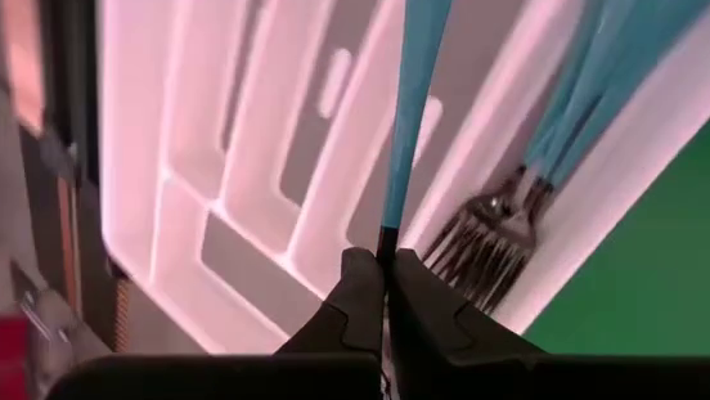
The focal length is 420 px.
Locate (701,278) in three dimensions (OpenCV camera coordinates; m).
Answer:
(0.152, 0.034, 0.182)

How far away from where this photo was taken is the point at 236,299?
1.193 ft

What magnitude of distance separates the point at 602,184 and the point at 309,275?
0.164 meters

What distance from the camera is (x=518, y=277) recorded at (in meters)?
0.203

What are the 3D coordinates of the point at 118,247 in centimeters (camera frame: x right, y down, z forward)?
(-21.0, 4.2, 36.8)

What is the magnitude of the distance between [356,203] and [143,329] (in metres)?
2.837

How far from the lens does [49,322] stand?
3.092 metres

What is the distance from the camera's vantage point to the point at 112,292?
8.691 feet

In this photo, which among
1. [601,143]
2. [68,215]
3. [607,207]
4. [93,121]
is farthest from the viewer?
[68,215]

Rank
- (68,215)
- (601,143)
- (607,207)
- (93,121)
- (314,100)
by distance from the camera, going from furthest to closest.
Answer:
(68,215), (93,121), (314,100), (601,143), (607,207)

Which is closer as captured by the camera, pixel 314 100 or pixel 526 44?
pixel 526 44

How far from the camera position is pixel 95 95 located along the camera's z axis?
0.382 metres

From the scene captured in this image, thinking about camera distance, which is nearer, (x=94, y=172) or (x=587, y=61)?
(x=587, y=61)

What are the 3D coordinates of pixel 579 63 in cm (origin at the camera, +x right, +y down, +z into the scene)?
(9.2, -5.6, 17.0)

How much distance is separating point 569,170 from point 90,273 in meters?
3.172

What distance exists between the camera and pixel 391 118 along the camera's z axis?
232 mm

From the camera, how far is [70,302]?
3109mm

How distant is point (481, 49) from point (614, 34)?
5.4 cm

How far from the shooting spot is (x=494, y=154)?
0.203m

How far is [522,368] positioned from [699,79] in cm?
13.7

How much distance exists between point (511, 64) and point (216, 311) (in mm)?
299

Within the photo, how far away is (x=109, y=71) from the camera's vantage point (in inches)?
11.17
